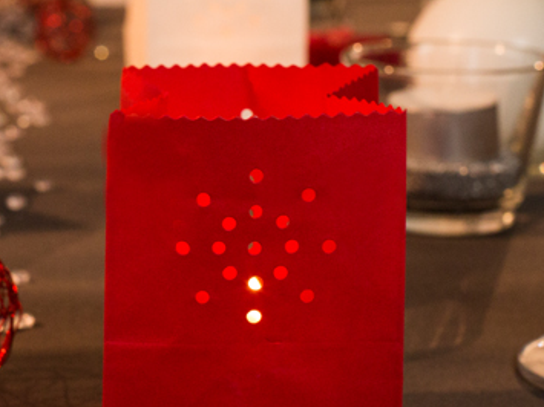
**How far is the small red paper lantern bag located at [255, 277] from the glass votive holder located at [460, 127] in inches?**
Roughly 8.0 inches.

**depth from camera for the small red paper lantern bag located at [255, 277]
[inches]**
Roughly 22.3 inches.

